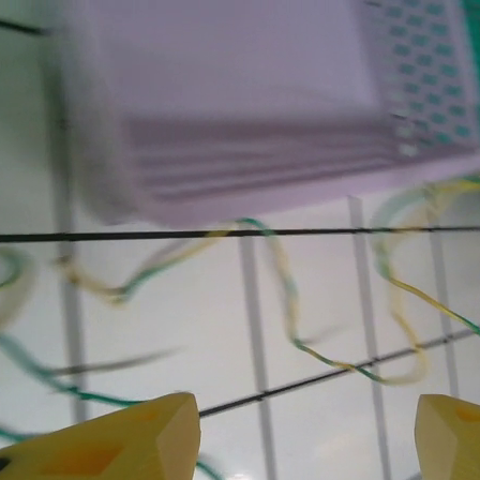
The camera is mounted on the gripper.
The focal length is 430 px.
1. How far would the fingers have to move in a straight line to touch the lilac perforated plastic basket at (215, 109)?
21.1 centimeters.
